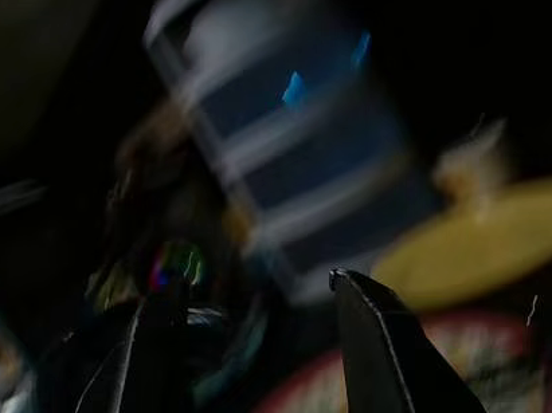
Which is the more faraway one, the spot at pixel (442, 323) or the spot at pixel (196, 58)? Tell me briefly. I think the spot at pixel (196, 58).
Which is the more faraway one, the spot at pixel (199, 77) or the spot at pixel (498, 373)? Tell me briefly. I think the spot at pixel (199, 77).
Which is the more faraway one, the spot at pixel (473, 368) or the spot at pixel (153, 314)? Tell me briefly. I think the spot at pixel (473, 368).
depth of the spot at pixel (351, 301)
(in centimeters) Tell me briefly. Close to 10.0 centimeters.
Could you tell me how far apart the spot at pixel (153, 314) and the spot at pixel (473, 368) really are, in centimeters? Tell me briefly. roughly 31.5 centimeters
